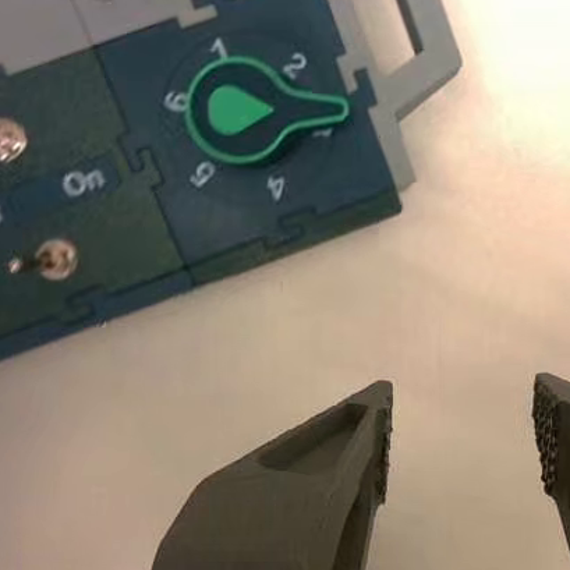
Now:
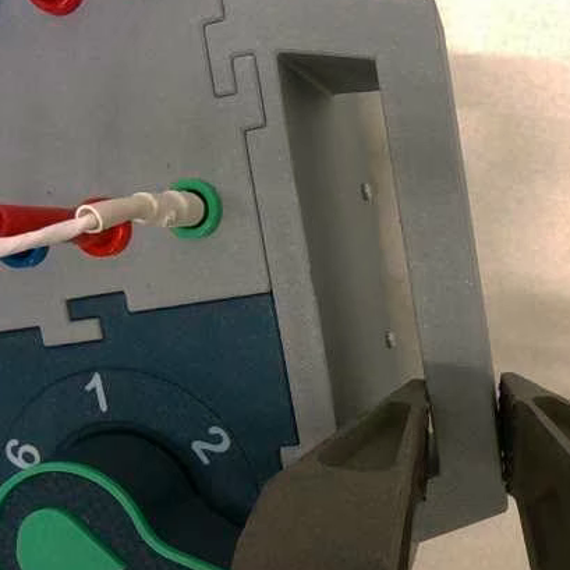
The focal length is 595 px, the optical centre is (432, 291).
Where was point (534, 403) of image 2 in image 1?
on the gripper
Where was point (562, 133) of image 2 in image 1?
[505, 106]
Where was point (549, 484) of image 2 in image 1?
on the gripper
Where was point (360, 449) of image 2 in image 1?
on the gripper
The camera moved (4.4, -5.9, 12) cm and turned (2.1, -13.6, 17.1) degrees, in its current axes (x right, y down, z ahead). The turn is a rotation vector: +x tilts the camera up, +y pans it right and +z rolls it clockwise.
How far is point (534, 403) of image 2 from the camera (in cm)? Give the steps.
In image 1: it moves with the camera, so can't triangulate
Depth by eye ≈ 11.7 cm
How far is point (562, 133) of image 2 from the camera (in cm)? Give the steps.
In image 1: (505, 106)
Lens distortion: small
Without the rotation = (505, 106) rotated by (-2.1, 13.6, -17.1) degrees = (593, 86)
Parallax in y = 86 - 133 = -47 px
Pixels from centre = 86 - 291 = -205 px
Depth = (focal length · move down - pixels from centre · move ahead) / parallax = (595 · (-5.9) - (-205) · 12) / (-47) = (-3510.5 - (-2460)) / (-47) = -1050.5 / (-47) = 22.4 cm
